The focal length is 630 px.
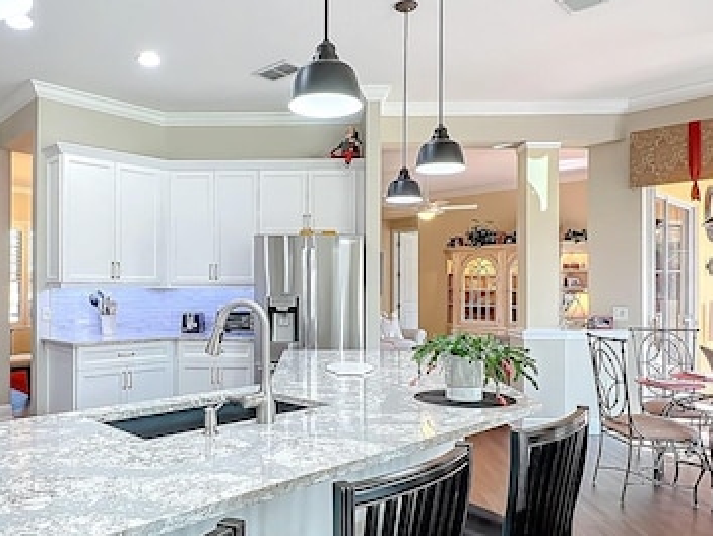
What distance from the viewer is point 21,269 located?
840cm

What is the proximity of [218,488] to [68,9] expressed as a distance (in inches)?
134

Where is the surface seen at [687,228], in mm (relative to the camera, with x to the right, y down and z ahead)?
(3386, -395, 6944)

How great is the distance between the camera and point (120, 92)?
17.1ft

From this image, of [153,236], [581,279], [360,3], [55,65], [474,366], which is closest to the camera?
[474,366]

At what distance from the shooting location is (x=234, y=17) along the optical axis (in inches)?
152

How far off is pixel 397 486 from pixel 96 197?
4637 millimetres

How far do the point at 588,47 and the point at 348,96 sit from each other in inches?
114

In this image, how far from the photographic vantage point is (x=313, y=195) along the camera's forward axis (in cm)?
562

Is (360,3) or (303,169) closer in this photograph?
(360,3)

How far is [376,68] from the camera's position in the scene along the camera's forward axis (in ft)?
15.7

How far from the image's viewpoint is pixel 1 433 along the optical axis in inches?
67.5

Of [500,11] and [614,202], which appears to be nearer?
[500,11]

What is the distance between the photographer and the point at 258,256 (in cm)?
534

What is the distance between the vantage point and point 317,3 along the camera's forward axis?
3680 millimetres

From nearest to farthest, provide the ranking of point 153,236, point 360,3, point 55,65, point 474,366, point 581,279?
point 474,366 → point 360,3 → point 55,65 → point 153,236 → point 581,279

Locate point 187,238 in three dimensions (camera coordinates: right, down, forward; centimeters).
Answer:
(-156, -27, 565)

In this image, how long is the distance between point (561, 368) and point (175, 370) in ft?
11.3

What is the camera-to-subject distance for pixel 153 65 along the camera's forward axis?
4.62m

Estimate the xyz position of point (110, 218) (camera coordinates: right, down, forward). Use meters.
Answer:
(-2.13, -0.43, 5.25)

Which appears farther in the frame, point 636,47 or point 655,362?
point 655,362

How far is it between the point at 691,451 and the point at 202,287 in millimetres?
4039

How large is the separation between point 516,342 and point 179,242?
3.29 metres
